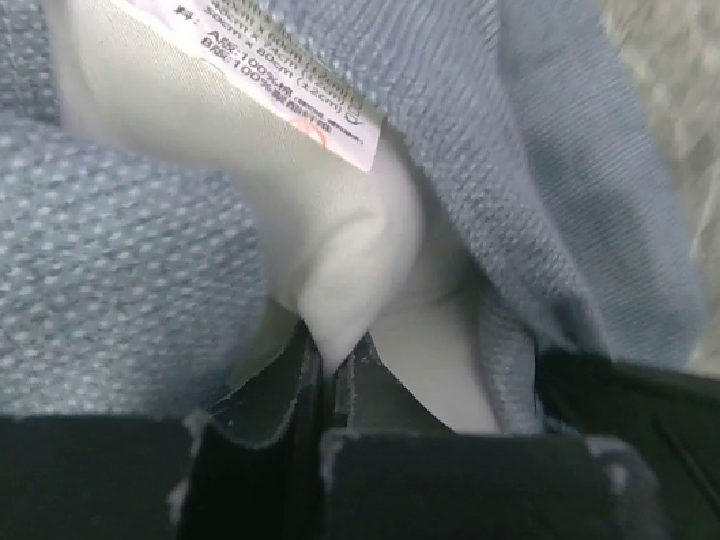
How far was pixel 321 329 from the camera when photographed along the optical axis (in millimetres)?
123

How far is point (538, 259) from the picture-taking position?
0.162m

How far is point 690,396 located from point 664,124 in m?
0.186

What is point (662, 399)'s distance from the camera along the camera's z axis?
14.3 cm

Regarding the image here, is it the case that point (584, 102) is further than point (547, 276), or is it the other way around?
point (584, 102)

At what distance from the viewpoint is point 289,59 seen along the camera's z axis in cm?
13.3

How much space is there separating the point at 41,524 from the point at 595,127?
0.265 m

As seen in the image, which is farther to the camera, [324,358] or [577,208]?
[577,208]

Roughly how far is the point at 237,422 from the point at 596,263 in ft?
0.681

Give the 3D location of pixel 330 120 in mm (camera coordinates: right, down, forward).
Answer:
(-8, -38, 135)

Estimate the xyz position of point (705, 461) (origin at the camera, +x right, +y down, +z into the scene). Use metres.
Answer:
(0.088, 0.049, 0.135)

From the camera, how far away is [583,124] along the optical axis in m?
0.247

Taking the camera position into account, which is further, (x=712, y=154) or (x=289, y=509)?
(x=712, y=154)

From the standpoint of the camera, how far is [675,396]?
0.460 ft

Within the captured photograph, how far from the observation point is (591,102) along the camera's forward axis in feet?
0.816

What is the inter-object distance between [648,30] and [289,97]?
22.4cm

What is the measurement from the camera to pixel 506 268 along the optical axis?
0.163 m

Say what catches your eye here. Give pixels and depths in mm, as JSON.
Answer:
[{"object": "white pillow", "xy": [349, 231], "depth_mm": 137}, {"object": "printed label", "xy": [240, 61], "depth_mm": 132}]
